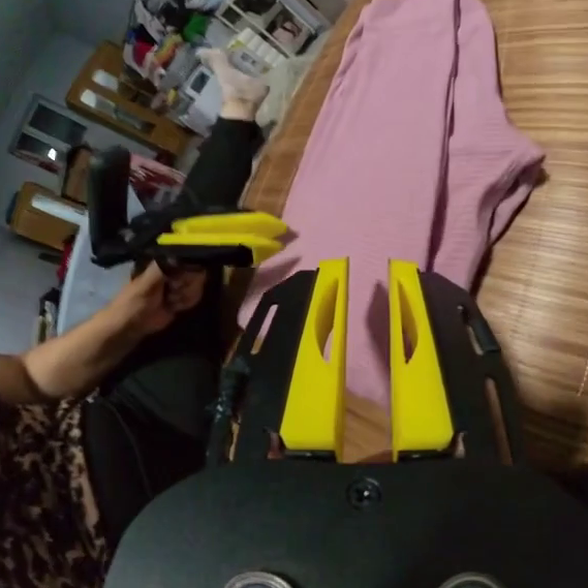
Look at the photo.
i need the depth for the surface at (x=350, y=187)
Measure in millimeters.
about 326 mm

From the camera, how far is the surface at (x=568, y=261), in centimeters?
about 16.2 cm

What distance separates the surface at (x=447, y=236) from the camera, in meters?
about 0.228 m

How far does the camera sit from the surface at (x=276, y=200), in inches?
about 19.6 in

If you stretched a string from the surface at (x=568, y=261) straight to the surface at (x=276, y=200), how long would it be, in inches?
about 17.5 in

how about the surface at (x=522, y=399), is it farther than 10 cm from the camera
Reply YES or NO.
YES

